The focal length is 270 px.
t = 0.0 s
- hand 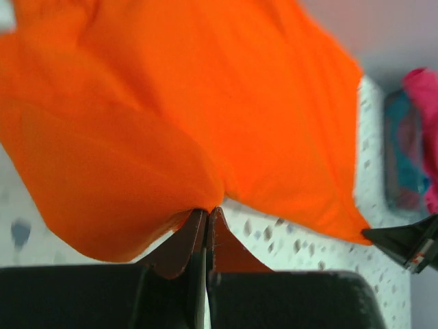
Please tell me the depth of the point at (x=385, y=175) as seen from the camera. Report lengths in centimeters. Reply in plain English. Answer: That's 64.0 centimeters.
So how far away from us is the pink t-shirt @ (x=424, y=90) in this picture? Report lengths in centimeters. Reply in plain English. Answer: It's roughly 57.4 centimeters from the lens.
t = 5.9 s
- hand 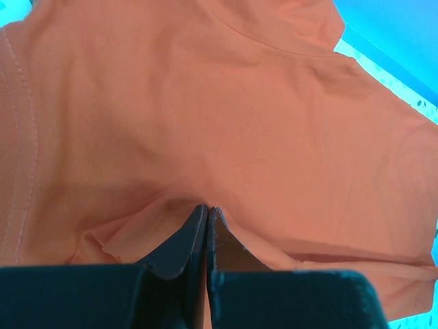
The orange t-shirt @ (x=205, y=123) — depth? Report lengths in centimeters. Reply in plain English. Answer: Its depth is about 21.3 centimeters.
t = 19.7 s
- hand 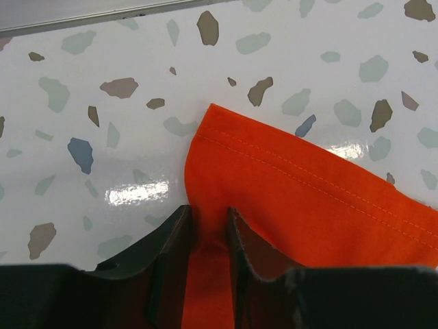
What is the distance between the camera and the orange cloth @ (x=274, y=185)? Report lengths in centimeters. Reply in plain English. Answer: It's about 15.1 centimeters away.
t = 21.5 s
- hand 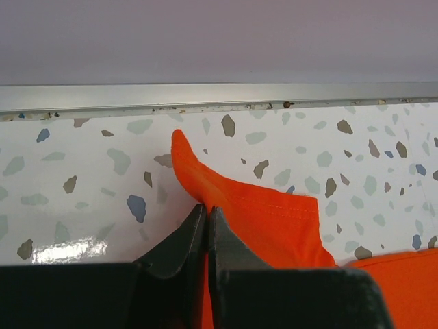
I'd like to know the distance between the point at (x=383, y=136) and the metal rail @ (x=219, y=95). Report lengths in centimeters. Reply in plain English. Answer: ~18.8 centimeters
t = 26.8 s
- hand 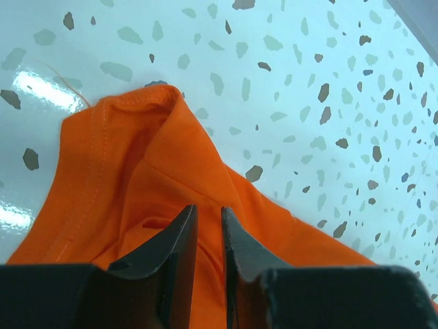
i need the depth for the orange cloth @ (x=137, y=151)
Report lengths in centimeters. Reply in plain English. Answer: Its depth is about 18.7 centimeters.
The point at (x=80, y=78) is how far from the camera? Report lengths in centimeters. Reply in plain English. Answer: The camera is 17.5 centimeters from the point at (x=80, y=78).
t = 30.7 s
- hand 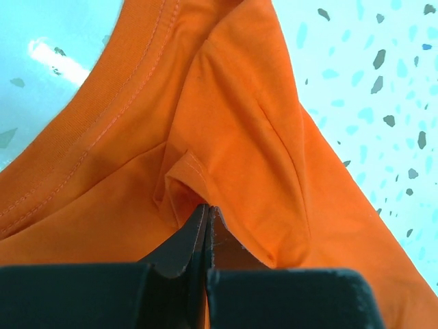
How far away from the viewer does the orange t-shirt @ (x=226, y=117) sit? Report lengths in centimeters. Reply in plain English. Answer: I'd say 17.7 centimeters.
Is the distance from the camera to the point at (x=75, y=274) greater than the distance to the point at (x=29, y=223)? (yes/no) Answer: No
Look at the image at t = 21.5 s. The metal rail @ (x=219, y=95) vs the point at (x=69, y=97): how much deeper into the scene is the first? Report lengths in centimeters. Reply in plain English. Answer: Approximately 3.7 centimeters.
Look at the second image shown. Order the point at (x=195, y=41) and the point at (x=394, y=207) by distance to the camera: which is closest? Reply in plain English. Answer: The point at (x=195, y=41), by the look of it.
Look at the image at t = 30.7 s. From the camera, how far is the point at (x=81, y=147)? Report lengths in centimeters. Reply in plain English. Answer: Roughly 14.6 centimeters.
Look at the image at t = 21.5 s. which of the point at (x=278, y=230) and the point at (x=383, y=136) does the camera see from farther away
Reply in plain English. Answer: The point at (x=383, y=136) is further away.
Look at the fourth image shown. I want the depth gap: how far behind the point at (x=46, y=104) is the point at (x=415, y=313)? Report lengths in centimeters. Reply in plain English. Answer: Roughly 4.5 centimeters.
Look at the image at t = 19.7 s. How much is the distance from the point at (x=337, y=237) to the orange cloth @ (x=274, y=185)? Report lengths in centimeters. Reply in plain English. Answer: Somewhere around 4.7 centimeters.
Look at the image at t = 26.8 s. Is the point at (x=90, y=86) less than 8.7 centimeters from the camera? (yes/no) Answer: No
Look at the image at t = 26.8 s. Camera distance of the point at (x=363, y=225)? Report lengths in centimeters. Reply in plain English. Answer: Roughly 32.3 centimeters from the viewpoint.
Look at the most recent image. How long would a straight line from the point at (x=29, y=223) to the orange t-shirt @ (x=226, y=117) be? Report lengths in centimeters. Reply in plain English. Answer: 12.9 centimeters or so.
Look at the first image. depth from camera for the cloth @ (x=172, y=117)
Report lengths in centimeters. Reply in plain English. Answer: 27.8 centimeters.
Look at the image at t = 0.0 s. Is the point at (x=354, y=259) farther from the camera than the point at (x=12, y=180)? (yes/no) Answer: Yes
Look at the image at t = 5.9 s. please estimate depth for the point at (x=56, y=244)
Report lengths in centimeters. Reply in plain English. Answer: 16.5 centimeters.
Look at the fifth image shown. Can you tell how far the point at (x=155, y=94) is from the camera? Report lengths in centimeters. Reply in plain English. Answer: The point at (x=155, y=94) sits about 18.0 centimeters away.
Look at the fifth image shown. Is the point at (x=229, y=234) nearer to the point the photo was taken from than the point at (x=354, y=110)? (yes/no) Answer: Yes
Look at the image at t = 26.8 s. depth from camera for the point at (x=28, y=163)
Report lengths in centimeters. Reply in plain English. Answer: About 16.8 centimeters.
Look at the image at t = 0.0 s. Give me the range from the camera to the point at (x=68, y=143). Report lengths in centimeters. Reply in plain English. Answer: Estimated at 21.2 centimeters.
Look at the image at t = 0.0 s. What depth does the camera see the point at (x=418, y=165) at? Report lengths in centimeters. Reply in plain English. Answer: It's about 56.7 centimeters away.
